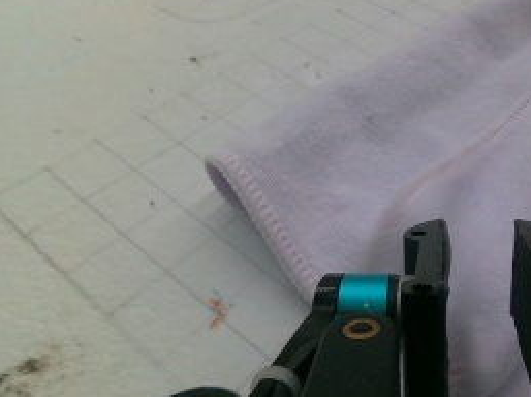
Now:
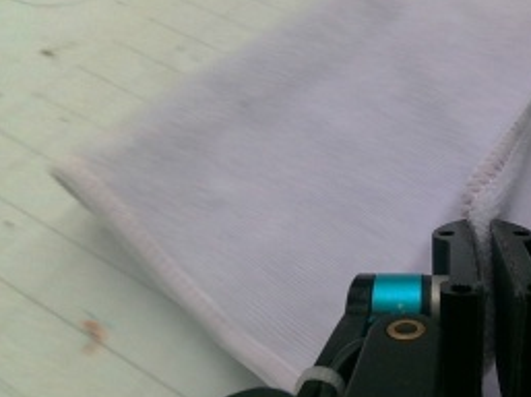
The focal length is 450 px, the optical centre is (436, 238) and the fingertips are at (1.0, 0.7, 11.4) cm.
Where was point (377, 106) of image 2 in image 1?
[484, 133]
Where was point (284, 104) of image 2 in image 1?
[401, 122]
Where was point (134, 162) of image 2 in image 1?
[279, 164]
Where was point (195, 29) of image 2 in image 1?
[320, 50]
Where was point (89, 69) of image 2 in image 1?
[228, 76]
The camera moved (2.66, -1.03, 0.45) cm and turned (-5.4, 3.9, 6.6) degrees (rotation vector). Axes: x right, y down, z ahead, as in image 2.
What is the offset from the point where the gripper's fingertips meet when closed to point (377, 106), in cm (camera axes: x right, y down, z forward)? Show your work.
Match in image 1: (484, 133)
Lens distortion: small
With the camera's turn undone = (484, 133) rotated by (5.4, -3.9, -6.6) degrees = (439, 85)
Shift in x = 439 - 377 = 62 px
Pixels from centre = 439 - 436 = 3 px
Depth = (focal length * move right - pixels from centre * move ahead) / shift = (450 * 2.66 - 3 * 0.45) / 62 = (1197 - 1.35) / 62 = 1195.65 / 62 = 19.3 cm
Right of the camera = (x - centre x) * depth / focal length = (377 - 436) * 19.3 / 450 = -2.5 cm
Down from the camera = (y - centre y) * depth / focal length = (106 - 238) * 19.3 / 450 = -5.7 cm
Offset = (right, down, depth) - fingertips = (-2.5, -5.7, 19.3) - (1.0, 0.7, 11.4) = (-3.5, -6.4, 7.9) cm
Would closing now pinch that exact spot? no
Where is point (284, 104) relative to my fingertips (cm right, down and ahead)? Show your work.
Match in image 1: (401, 122)
Lens distortion: small
With the camera's turn undone = (401, 122) rotated by (5.4, -3.9, -6.6) degrees = (352, 81)
Shift in x = 352 - 284 = 68 px
Pixels from centre = 352 - 436 = -84 px
Depth = (focal length * move right - pixels from centre * move ahead) / shift = (450 * 2.66 - (-84) * 0.45) / 68 = (1197 - (-37.8)) / 68 = 1234.8 / 68 = 18.2 cm
Right of the camera = (x - centre x) * depth / focal length = (284 - 436) * 18.2 / 450 = -6.1 cm
Down from the camera = (y - centre y) * depth / focal length = (104 - 238) * 18.2 / 450 = -5.4 cm
Offset = (right, down, depth) - fingertips = (-6.1, -5.4, 18.2) - (1.0, 0.7, 11.4) = (-7.1, -6.1, 6.8) cm
Would closing now pinch that exact spot? no
